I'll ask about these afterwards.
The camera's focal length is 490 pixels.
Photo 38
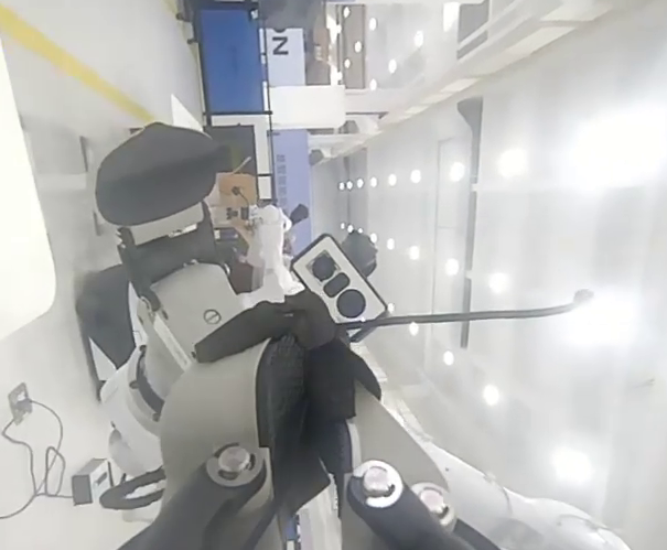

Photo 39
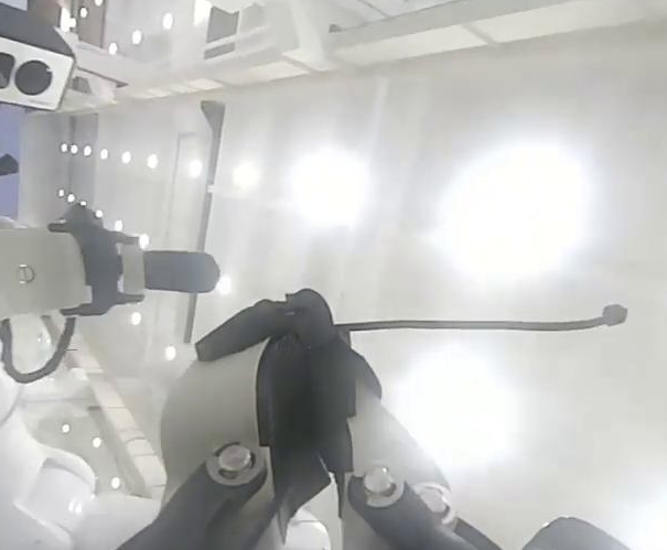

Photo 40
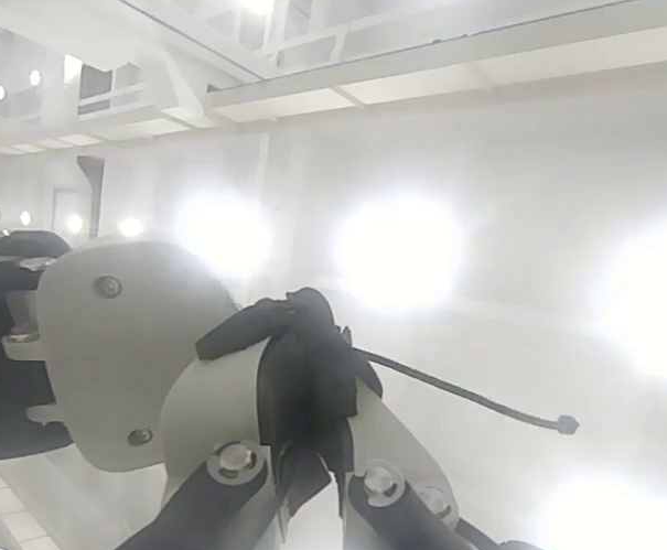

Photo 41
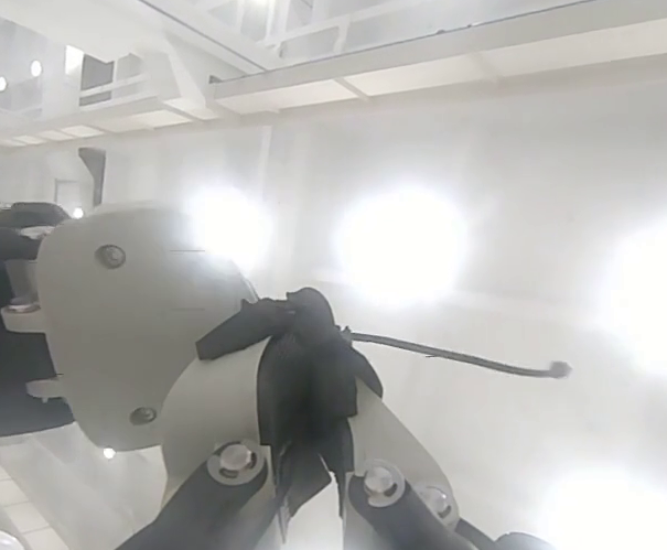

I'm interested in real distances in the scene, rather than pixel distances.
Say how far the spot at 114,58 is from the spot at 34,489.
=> The distance is about 539 cm.
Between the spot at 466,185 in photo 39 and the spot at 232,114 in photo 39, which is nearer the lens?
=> The spot at 466,185 in photo 39 is nearer.
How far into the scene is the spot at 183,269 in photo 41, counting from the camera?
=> That's 10 cm.
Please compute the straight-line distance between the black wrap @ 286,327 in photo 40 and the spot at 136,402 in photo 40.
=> I'd say 4 cm.
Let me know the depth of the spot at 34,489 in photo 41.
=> 601 cm.
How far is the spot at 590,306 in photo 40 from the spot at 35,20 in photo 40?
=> Roughly 594 cm in a straight line.
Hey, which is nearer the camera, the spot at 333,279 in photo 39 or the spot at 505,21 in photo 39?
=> The spot at 505,21 in photo 39, I think.
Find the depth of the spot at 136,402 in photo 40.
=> The spot at 136,402 in photo 40 sits about 11 cm away.
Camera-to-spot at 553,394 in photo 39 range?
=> 426 cm.
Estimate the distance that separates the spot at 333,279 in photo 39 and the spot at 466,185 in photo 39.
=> It's about 170 cm.
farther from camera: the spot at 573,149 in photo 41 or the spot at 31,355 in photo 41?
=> That would be the spot at 573,149 in photo 41.
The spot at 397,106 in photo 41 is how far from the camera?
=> I'd say 521 cm.
